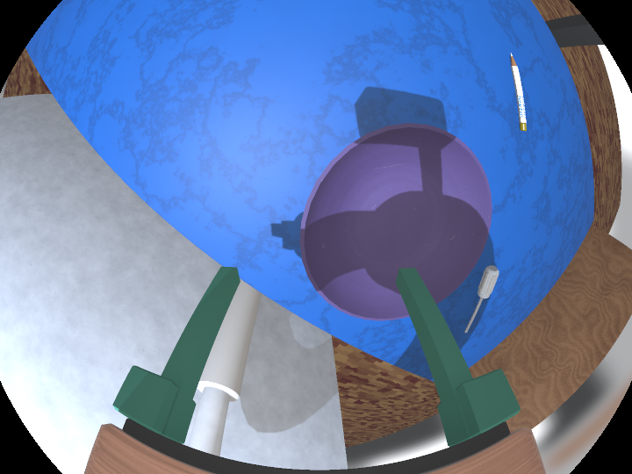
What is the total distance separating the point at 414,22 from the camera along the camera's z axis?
114mm

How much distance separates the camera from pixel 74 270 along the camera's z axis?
0.870ft

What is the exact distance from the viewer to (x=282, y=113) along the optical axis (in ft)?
0.506

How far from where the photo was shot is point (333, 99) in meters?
0.151

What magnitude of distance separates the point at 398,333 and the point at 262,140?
0.291 meters

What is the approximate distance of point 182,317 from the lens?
0.458m

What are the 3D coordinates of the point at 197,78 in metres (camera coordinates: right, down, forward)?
(-0.104, -0.139, 0.133)

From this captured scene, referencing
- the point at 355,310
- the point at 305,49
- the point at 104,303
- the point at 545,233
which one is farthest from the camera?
the point at 104,303

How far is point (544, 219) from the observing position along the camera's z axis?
0.675 ft

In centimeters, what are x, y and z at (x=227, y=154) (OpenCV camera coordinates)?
(-7.6, -7.0, 16.5)

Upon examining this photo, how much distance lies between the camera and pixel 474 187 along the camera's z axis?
153mm

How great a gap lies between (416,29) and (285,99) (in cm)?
14.6

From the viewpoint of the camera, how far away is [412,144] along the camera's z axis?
146 mm

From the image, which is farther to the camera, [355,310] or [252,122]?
[355,310]

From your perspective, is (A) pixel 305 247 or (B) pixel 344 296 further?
(B) pixel 344 296

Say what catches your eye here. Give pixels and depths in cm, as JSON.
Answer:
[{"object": "screwdriver", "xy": [485, 288], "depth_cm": 22.5}, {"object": "pencil", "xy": [519, 103], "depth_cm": 13.5}, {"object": "bowl", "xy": [395, 219], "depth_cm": 19.3}]

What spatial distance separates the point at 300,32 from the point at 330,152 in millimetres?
113

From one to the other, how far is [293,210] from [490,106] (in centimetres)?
23.9
